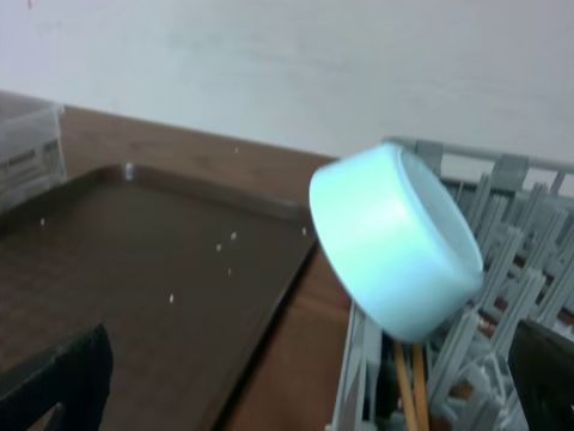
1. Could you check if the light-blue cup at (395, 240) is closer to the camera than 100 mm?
Nope
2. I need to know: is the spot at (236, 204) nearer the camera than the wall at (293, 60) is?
Yep
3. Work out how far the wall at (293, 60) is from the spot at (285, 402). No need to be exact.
~475 mm
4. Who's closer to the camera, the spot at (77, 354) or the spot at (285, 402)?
The spot at (77, 354)
